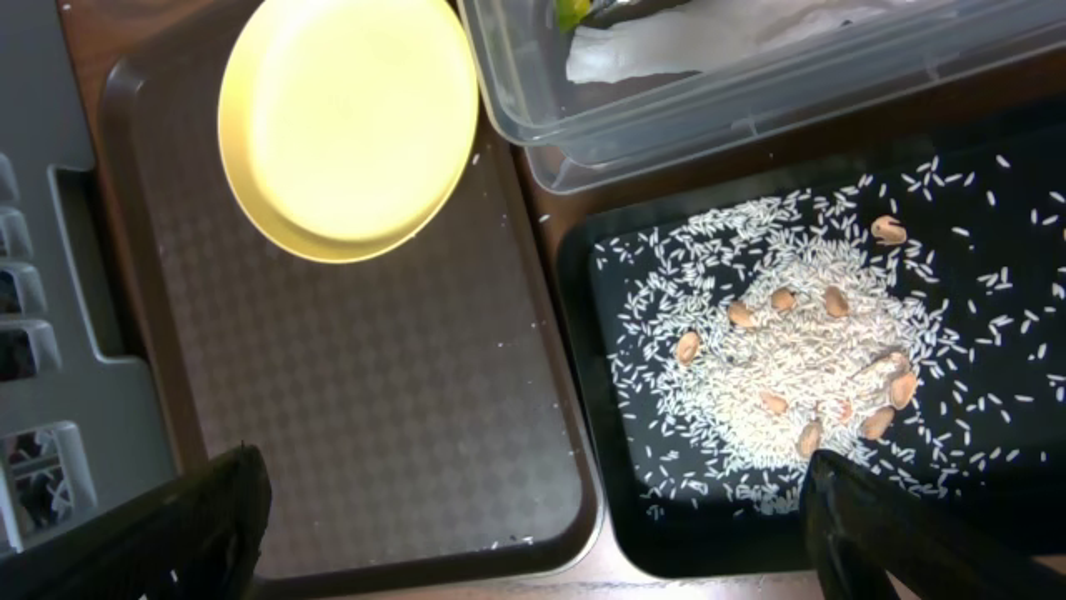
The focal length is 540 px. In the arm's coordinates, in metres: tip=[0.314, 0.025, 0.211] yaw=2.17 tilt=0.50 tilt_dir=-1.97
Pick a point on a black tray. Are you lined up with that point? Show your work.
Black tray: pixel (702, 542)
Spot straight below the gripper: (639, 354)
Offset right in the picture ≈ 0.035 m
Offset up in the picture ≈ -0.101 m
Picture right, in the arm's axes = (cos(yaw), sin(yaw)) = (cos(2.17), sin(2.17)) = (-0.564, 0.826)
Picture up, in the arm's axes = (-sin(yaw), cos(yaw)) = (-0.826, -0.564)
Move = offset right * picture right + offset up * picture up = 0.035 * (-0.564, 0.826) + (-0.101) * (-0.826, -0.564) = (0.064, 0.086) m
Target = tip + move = (0.314, 0.025) + (0.064, 0.086) = (0.378, 0.111) m
Length of the move = sqrt(0.064^2 + 0.086^2) = 0.107 m
Lined up (within 0.02 m)? 0.107 >= 0.02, so no
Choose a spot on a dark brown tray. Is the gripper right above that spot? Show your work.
Dark brown tray: pixel (375, 367)
Spot straight below the gripper: (639, 354)
Offset right in the picture ≈ -0.168 m
Offset up in the picture ≈ -0.016 m
Picture right, in the arm's axes = (cos(yaw), sin(yaw)) = (cos(2.17), sin(2.17)) = (-0.564, 0.826)
Picture up, in the arm's axes = (-sin(yaw), cos(yaw)) = (-0.826, -0.564)
Move = offset right * picture right + offset up * picture up = -0.168 * (-0.564, 0.826) + (-0.016) * (-0.826, -0.564) = (0.108, -0.130) m
Target = tip + move = (0.314, 0.025) + (0.108, -0.130) = (0.422, -0.105) m
Length of the move = sqrt(0.108^2 + (-0.130)^2) = 0.169 m
Lined up (within 0.02 m)? 0.169 >= 0.02, so no
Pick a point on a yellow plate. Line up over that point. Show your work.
Yellow plate: pixel (350, 97)
Spot straight below the gripper: (639, 354)
Offset right in the picture ≈ -0.185 m
Offset up in the picture ≈ 0.159 m
Picture right, in the arm's axes = (cos(yaw), sin(yaw)) = (cos(2.17), sin(2.17)) = (-0.564, 0.826)
Picture up, in the arm's axes = (-sin(yaw), cos(yaw)) = (-0.826, -0.564)
Move = offset right * picture right + offset up * picture up = -0.185 * (-0.564, 0.826) + 0.159 * (-0.826, -0.564) = (-0.027, -0.242) m
Target = tip + move = (0.314, 0.025) + (-0.027, -0.242) = (0.287, -0.217) m
Length of the move = sqrt((-0.027)^2 + (-0.242)^2) = 0.244 m
Lined up already (within 0.02 m)? 0.244 >= 0.02, so no
